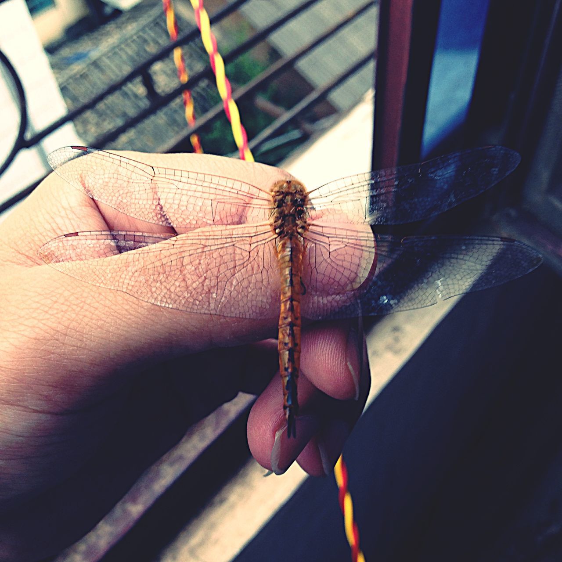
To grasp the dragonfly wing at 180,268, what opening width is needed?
11 mm

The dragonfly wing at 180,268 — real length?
37 mm

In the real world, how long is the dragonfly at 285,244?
81 mm

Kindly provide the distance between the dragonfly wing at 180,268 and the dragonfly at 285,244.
19 mm

